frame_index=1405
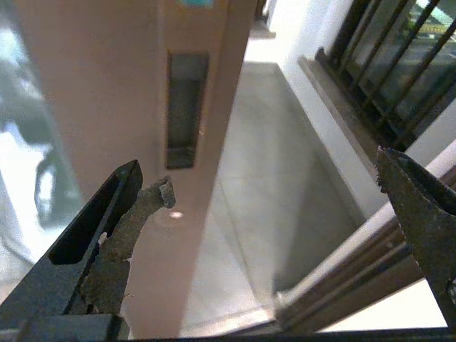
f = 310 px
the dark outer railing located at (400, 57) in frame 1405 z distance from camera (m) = 1.25
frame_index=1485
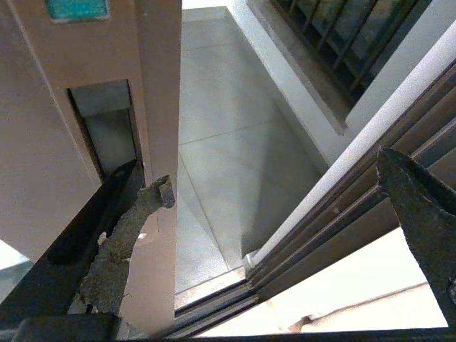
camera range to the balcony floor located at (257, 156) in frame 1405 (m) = 1.51
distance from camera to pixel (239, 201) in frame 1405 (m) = 1.36
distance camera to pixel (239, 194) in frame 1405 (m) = 1.37
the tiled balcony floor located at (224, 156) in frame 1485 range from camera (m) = 1.34
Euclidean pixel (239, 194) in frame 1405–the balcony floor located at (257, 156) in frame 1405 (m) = 0.24
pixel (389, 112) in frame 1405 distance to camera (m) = 1.34
